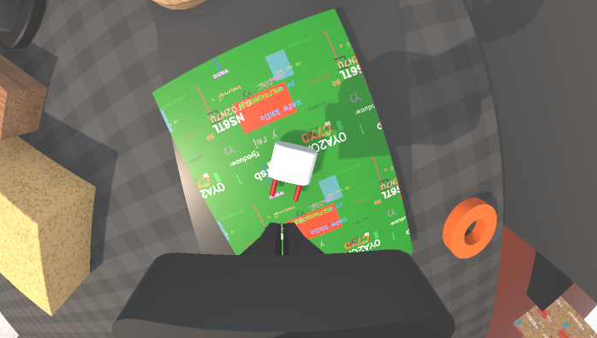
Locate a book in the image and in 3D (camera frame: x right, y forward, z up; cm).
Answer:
(295,106), at (-0.2, 19.8, 4.7)

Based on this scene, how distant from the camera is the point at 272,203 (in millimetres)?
219

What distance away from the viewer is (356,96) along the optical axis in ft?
0.648

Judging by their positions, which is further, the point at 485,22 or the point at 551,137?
the point at 485,22

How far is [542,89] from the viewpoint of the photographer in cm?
35.5

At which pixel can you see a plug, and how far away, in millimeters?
[291,166], 188 millimeters

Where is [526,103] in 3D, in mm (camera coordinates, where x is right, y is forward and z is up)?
(501, 416, 143)

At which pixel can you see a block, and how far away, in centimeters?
(6, 95), 13.0 centimeters

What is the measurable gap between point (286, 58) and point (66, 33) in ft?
0.785

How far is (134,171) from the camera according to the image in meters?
0.221

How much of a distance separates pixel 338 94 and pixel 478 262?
0.285 metres

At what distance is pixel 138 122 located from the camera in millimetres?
208

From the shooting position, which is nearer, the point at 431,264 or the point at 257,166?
the point at 257,166

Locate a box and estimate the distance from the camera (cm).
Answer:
(19,210), 13.0 cm

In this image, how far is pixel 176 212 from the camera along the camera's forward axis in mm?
235

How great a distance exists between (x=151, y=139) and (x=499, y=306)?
7.537ft

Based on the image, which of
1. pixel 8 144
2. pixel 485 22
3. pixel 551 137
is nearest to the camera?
pixel 8 144

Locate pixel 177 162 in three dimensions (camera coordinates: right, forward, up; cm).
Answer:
(-10.8, 21.9, 0.6)

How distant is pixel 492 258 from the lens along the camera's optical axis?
0.916 feet

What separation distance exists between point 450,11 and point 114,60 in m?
0.321

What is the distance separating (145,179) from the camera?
224 mm
